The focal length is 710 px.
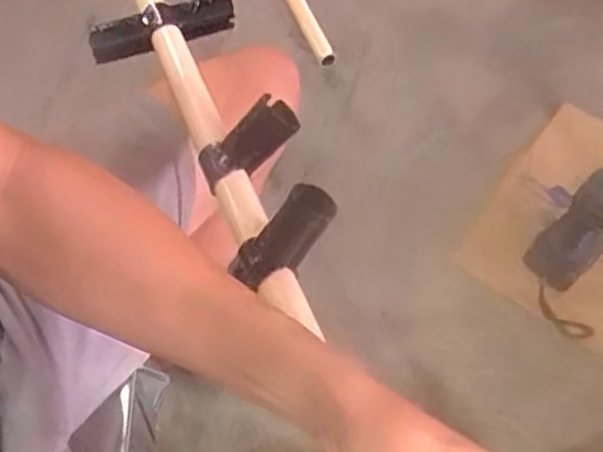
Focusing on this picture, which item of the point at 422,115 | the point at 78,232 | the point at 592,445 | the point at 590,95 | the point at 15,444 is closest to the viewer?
the point at 78,232

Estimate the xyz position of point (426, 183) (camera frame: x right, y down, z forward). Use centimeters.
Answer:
(19.8, -6.7, 113.9)

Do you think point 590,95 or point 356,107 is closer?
point 356,107

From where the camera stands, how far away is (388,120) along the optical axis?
3.931 ft

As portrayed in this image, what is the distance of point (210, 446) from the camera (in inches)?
37.31

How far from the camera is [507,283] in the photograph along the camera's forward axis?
1.08 metres

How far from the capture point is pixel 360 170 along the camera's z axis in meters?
1.16

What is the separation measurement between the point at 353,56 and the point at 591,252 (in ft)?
1.66

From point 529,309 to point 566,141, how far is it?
316 mm

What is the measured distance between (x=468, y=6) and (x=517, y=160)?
0.40m

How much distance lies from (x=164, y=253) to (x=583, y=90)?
1.20 m

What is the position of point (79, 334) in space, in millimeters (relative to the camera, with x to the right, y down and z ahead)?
(-166, 82, 521)

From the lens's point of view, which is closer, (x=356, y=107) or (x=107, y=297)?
(x=107, y=297)

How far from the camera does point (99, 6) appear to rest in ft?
5.03

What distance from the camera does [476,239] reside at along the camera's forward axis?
1.10 m

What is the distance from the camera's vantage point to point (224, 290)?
37.5 centimetres

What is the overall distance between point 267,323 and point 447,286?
723 millimetres

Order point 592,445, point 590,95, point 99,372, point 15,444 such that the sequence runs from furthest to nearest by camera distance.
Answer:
point 590,95 → point 592,445 → point 99,372 → point 15,444

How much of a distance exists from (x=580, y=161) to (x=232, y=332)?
3.069ft

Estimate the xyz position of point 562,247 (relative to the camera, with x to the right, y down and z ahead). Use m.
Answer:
(0.365, 0.030, 1.016)

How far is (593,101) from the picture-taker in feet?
4.44

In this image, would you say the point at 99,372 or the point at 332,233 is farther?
the point at 332,233

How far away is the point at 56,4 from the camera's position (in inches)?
60.86
